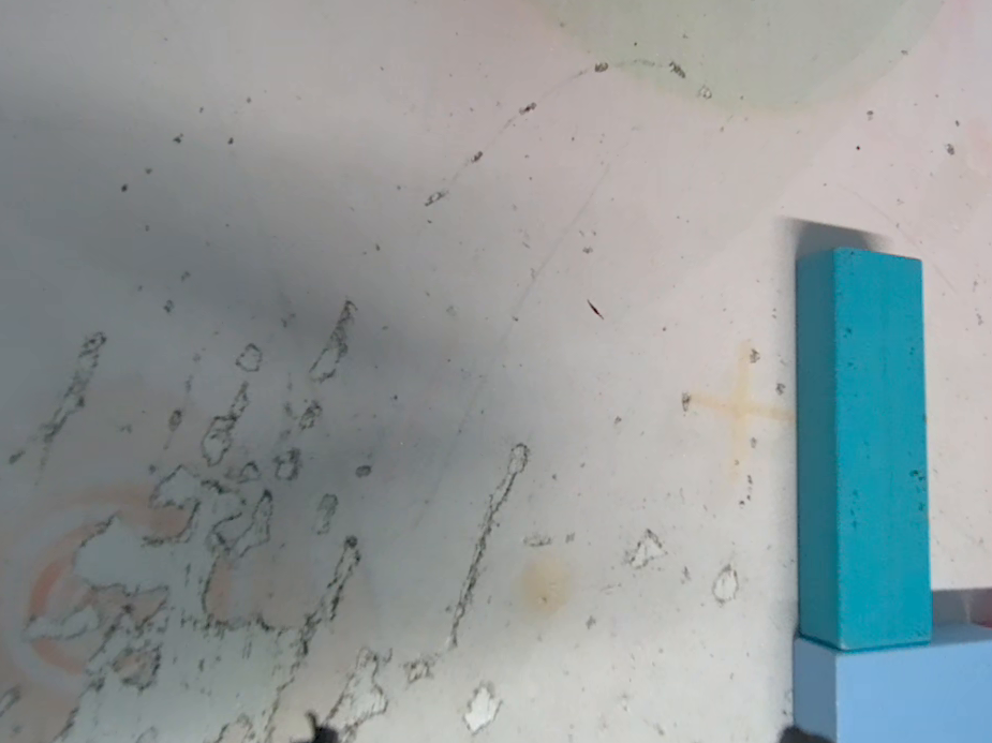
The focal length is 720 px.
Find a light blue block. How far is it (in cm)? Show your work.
Position in the image: (861, 521)
Endpoints: (797, 451), (925, 447)
Size in pixels = √((925 - 797)² + (451 - 447)²) = 128 px
Real size ≈ 3.1 cm
Depth = focal length · real size / size in pixels = 720 · 3.1 / 128 = 17.4 cm
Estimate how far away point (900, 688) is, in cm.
16.8
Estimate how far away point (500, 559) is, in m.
0.15
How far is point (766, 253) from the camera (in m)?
0.18
